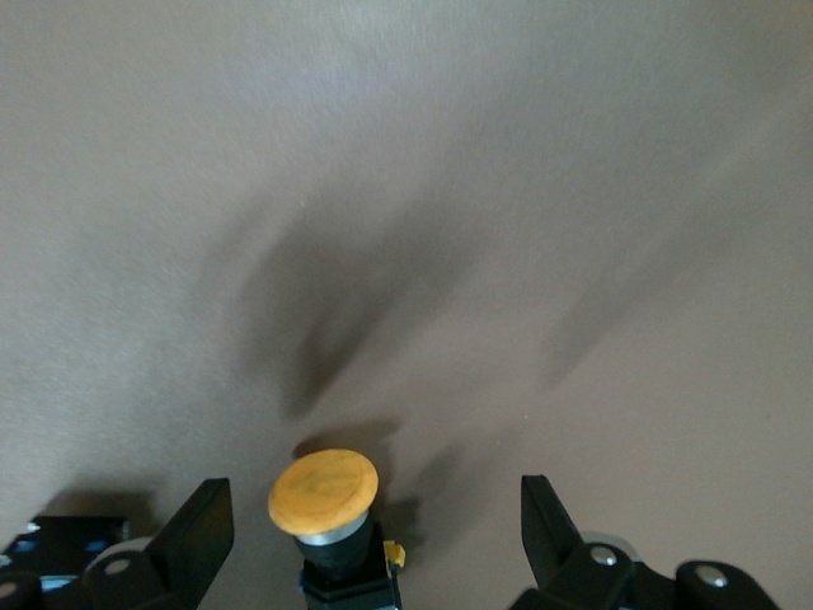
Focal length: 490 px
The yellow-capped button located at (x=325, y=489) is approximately 3.9 cm in width.
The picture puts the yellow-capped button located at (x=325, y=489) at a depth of 17.2 cm.
